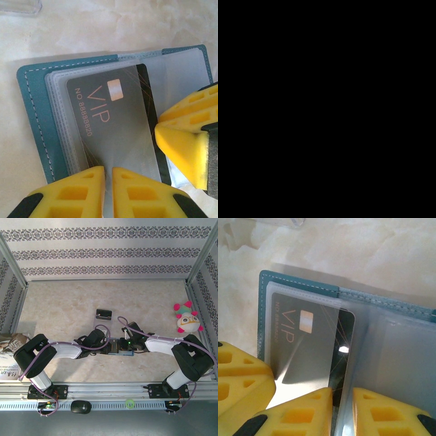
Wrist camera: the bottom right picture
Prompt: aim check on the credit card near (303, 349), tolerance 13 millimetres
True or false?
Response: false

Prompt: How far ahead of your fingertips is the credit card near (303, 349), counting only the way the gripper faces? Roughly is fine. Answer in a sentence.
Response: The credit card near (303, 349) is 18 millimetres ahead.

